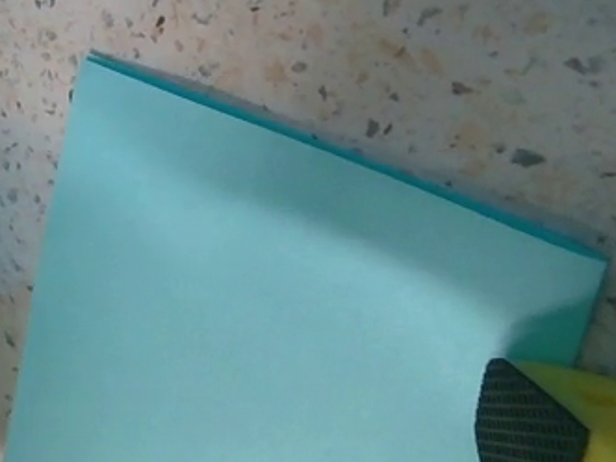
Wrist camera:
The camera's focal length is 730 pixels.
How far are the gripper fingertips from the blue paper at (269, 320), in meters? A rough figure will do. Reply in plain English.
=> About 0.03 metres from the blue paper at (269, 320).
